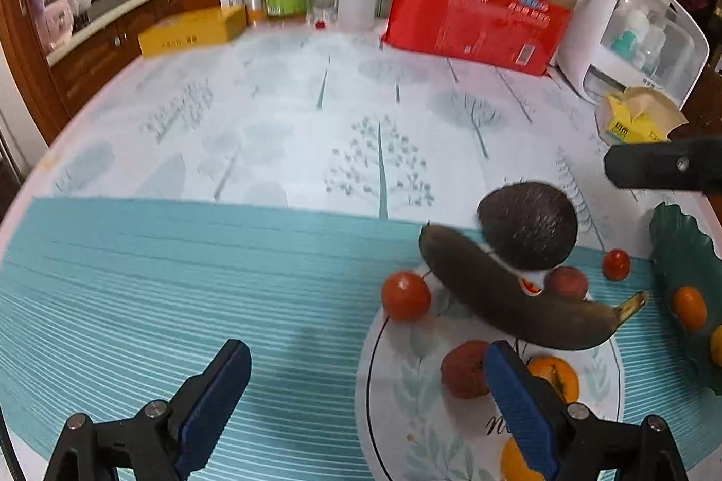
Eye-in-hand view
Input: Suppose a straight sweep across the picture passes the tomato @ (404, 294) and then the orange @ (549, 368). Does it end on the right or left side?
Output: right
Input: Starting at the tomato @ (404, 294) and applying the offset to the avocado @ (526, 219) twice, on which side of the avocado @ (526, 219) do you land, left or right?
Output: right
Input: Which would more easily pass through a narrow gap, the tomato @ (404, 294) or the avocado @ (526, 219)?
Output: the tomato
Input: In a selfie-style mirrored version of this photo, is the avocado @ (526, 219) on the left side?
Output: yes
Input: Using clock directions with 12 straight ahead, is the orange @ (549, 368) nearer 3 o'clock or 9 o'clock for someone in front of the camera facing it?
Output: 9 o'clock
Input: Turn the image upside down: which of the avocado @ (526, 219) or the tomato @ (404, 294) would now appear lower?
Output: the avocado
